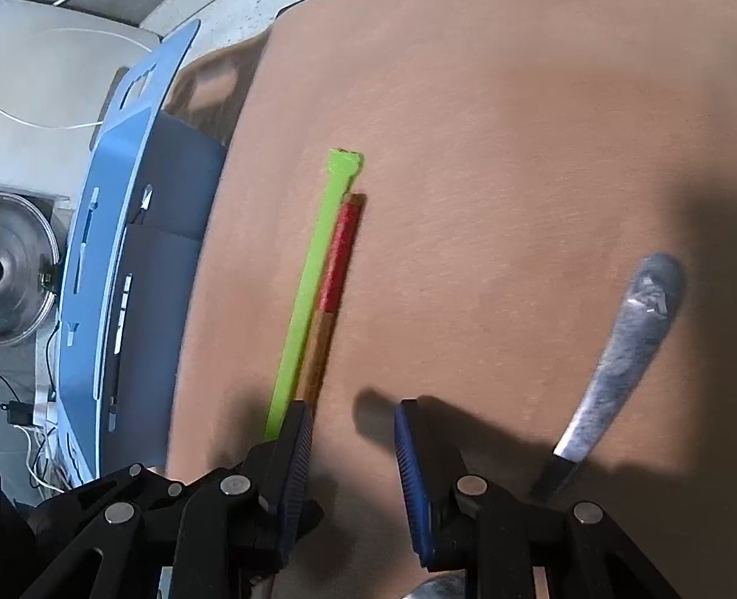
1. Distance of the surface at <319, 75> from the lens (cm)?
17.5
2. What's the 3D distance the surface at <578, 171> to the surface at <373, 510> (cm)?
13.7
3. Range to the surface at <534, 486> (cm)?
9.9
